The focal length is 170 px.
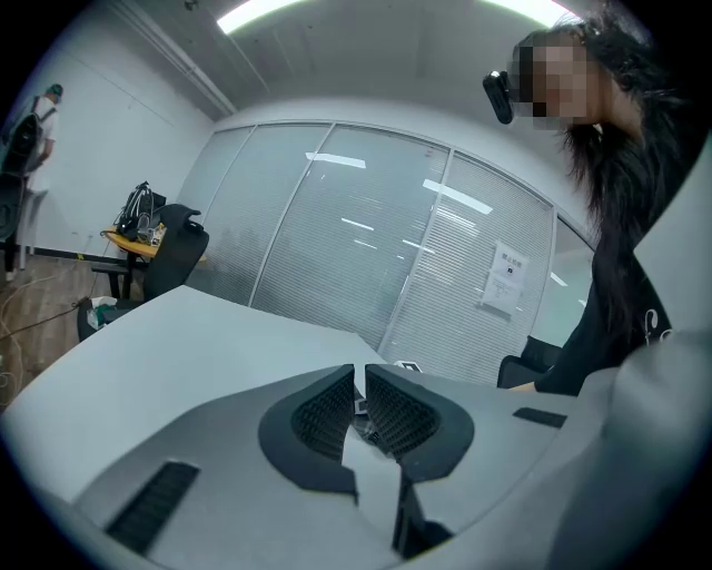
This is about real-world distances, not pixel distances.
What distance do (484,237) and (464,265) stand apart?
27.7 cm

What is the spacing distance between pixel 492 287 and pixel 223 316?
5.058 feet

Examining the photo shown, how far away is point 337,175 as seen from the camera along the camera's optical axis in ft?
3.948

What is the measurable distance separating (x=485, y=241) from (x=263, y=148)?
7.360 feet

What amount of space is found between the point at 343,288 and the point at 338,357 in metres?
0.577

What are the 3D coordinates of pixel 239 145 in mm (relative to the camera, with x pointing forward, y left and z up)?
(1405, 1395, 1663)

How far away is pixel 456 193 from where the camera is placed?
1.066 metres

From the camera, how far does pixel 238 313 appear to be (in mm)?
636

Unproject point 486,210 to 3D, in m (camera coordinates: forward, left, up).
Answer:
(1.027, -0.979, 0.560)

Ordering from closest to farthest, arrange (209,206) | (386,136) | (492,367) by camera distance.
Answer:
1. (492,367)
2. (386,136)
3. (209,206)

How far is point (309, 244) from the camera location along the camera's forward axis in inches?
47.64

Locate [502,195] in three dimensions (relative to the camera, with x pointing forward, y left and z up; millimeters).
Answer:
(1008, -1168, 722)

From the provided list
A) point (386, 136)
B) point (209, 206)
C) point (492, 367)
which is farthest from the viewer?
point (209, 206)

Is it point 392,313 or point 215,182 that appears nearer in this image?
point 392,313

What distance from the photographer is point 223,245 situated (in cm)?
134.3

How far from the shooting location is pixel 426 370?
1046mm

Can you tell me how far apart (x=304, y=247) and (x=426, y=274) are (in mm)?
899

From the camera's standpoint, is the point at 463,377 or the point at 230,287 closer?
the point at 463,377

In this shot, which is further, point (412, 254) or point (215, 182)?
point (215, 182)

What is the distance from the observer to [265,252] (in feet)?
4.144

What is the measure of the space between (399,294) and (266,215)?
4.149ft

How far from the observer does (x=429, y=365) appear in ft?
3.431

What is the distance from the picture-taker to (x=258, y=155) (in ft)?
4.412
